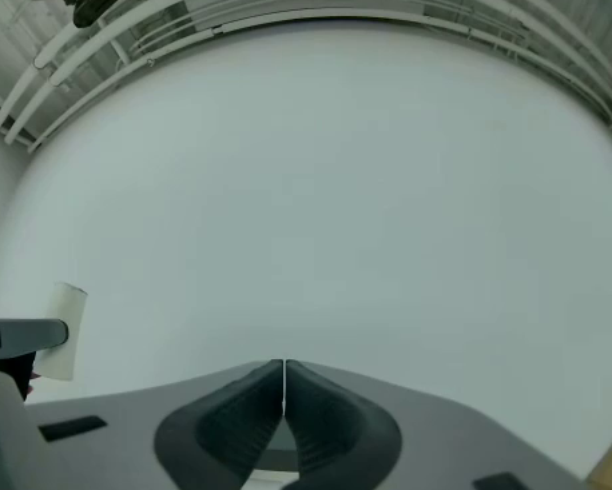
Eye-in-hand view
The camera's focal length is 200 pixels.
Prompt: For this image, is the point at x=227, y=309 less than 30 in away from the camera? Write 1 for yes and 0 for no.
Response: 1

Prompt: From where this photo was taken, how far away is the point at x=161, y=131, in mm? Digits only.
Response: 475

